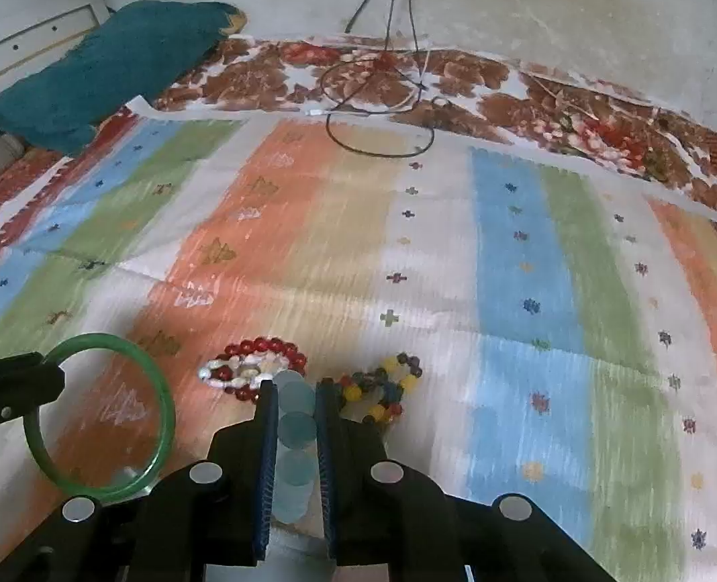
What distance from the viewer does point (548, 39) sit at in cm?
75.9

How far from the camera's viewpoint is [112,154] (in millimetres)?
589

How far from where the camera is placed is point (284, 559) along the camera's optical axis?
218 millimetres

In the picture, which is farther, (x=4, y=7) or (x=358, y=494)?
(x=4, y=7)

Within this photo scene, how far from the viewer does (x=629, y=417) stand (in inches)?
12.19

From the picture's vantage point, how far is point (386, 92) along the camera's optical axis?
2.441 ft

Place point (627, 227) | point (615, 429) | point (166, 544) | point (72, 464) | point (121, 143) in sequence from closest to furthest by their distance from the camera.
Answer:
1. point (166, 544)
2. point (72, 464)
3. point (615, 429)
4. point (627, 227)
5. point (121, 143)

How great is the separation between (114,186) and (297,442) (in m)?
0.558

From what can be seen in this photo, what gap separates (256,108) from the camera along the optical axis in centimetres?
70.1

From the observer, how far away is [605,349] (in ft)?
1.181

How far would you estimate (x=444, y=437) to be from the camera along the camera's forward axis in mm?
296

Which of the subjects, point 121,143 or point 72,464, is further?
point 121,143

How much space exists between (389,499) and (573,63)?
104.9 cm

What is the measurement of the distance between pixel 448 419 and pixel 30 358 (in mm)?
281

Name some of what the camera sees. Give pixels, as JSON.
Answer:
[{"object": "pale blue bead bracelet", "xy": [295, 448]}]

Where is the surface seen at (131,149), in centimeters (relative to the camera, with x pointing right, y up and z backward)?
(-38.0, 24.7, -59.9)

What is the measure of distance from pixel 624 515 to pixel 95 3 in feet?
5.066

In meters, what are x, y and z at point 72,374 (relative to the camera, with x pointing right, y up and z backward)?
(-0.251, -0.075, -0.297)
